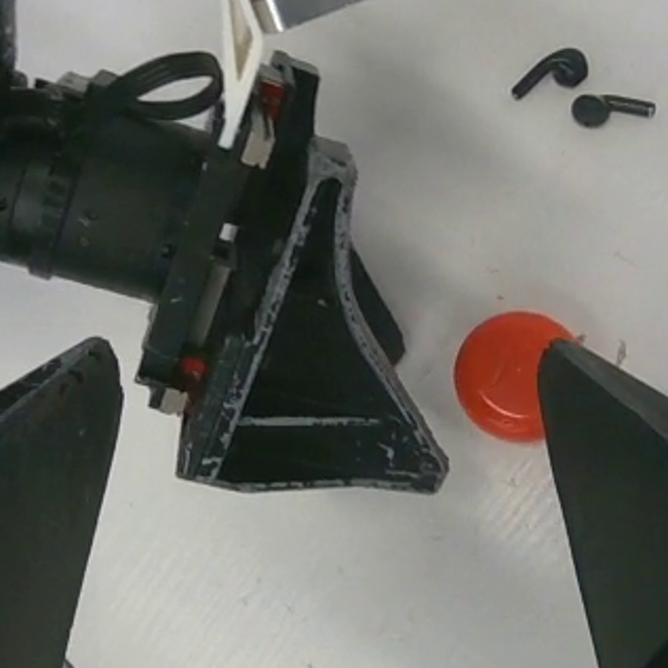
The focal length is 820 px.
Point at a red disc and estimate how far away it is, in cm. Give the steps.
Position in the image: (500, 350)
Opposite edges: (489, 432), (525, 313)
Apparent size = sqrt((525 - 489)**2 + (432 - 313)**2) = 124 px
Actual size ~ 4.6 cm
Depth = focal length * actual size / apparent size = 820 * 4.6 / 124 = 30.4 cm
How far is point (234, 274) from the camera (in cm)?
23.5
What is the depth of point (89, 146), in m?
0.226
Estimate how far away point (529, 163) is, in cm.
34.7
